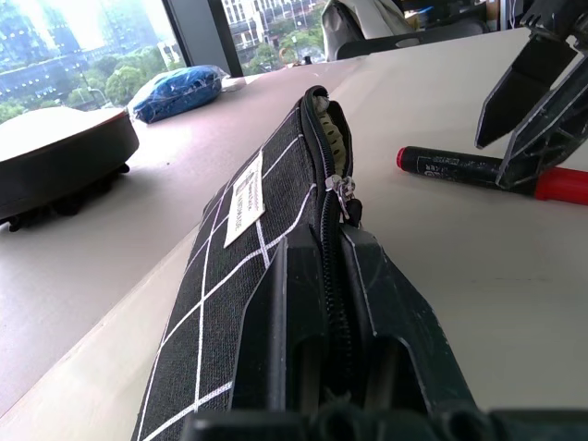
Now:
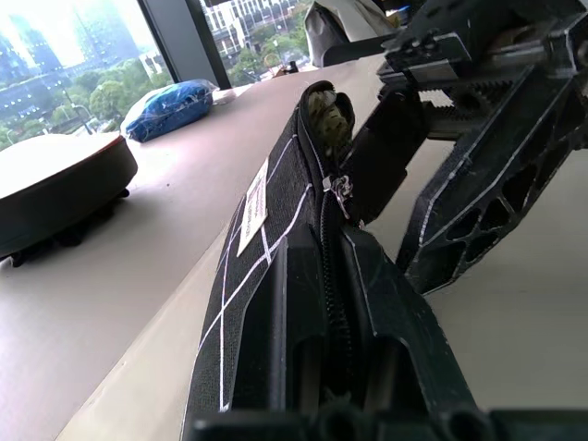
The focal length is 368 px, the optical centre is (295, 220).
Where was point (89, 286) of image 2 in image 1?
[80, 252]
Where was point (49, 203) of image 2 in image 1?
[48, 171]
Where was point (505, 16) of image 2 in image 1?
moved
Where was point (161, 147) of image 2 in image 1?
[166, 128]
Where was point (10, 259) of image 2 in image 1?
[8, 224]
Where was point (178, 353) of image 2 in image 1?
[156, 317]
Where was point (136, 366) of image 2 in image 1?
[114, 327]
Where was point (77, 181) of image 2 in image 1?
[77, 151]
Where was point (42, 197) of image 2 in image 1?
[42, 164]
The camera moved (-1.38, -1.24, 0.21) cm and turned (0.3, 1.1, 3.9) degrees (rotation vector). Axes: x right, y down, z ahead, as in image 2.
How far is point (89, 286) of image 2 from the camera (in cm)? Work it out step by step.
Match in image 1: (80, 252)
Lens distortion: small
Corrected for the turn = (80, 252) rotated by (-0.3, -1.1, -3.9) degrees = (73, 269)
Parallax in y = 269 - 286 = -17 px
Pixels from centre = 269 - 220 = 49 px
Depth = (focal length × move down - pixels from centre × move ahead) / parallax = (368 × (-1.24) - 49 × 0.21) / (-17) = (-456.32 - 10.29) / (-17) = -466.61 / (-17) = 27.4 cm
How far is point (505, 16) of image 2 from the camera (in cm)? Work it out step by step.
Match in image 1: it moved, so can't triangulate
Depth ≈ 10.4 cm
